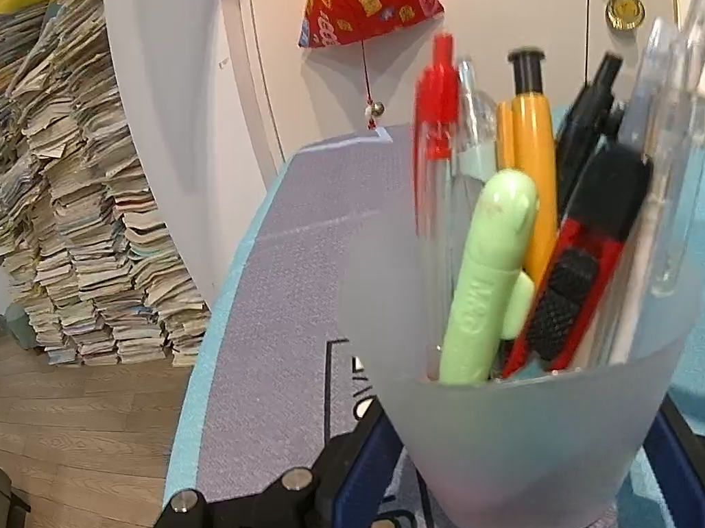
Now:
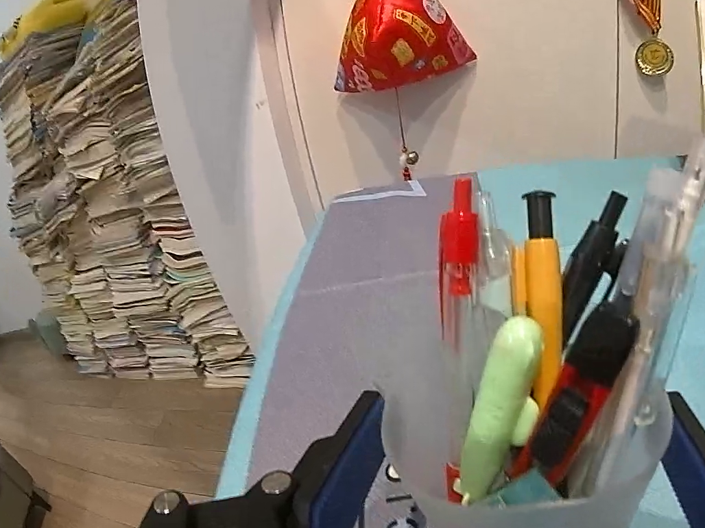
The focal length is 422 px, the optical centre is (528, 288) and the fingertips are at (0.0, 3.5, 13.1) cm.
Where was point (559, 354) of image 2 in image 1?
[554, 222]
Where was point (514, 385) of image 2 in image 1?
[505, 250]
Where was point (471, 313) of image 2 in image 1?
[450, 188]
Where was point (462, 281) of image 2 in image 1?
[440, 143]
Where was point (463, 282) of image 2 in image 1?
[441, 144]
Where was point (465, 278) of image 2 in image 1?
[444, 140]
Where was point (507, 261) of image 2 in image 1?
[492, 125]
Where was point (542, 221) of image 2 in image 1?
[532, 80]
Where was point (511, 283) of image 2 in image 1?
[496, 148]
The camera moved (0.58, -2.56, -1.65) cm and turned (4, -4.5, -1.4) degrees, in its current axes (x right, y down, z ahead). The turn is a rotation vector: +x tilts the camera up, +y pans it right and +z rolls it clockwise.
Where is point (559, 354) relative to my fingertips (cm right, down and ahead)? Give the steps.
In image 1: (554, 222)
Lens distortion: small
Without the rotation = (554, 222) rotated by (-4, 4.5, 1.4) degrees = (588, 253)
Parallax in y = 253 − 354 = -101 px
Pixels from centre = 253 − 288 = -35 px
Depth = (focal length × move down − pixels from centre × move ahead) ÷ parallax = (422 × (-2.56) − (-35) × (-1.65)) ÷ (-101) = (-1080.32 − 57.75) ÷ (-101) = -1138.07 ÷ (-101) = 11.3 cm
Right of the camera = (x − centre x) × depth ÷ focal length = (559 − 528) × 11.3 ÷ 422 = 0.8 cm
Down from the camera = (y − centre y) × depth ÷ focal length = (354 − 288) × 11.3 ÷ 422 = 1.8 cm
From the fingertips = (right, down, depth) − fingertips = (0.8, 1.8, 11.3) − (0.0, 3.5, 13.1) = (0.8, -1.7, -1.8) cm
Between the fingers? no
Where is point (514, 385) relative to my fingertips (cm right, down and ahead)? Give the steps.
In image 1: (505, 250)
Lens distortion: small
Without the rotation = (505, 250) rotated by (-4, 4.5, 1.4) degrees = (539, 279)
Parallax in y = 279 − 385 = -106 px
Pixels from centre = 279 − 288 = -9 px
Depth = (focal length × move down − pixels from centre × move ahead) ÷ parallax = (422 × (-2.56) − (-9) × (-1.65)) ÷ (-106) = (-1080.32 − 14.85) ÷ (-106) = -1095.17 ÷ (-106) = 10.3 cm
Right of the camera = (x − centre x) × depth ÷ focal length = (514 − 528) × 10.3 ÷ 422 = -0.3 cm
Down from the camera = (y − centre y) × depth ÷ focal length = (385 − 288) × 10.3 ÷ 422 = 2.4 cm
From the fingertips = (right, down, depth) − fingertips = (-0.3, 2.4, 10.3) − (0.0, 3.5, 13.1) = (-0.3, -1.1, -2.8) cm
Between the fingers? maybe
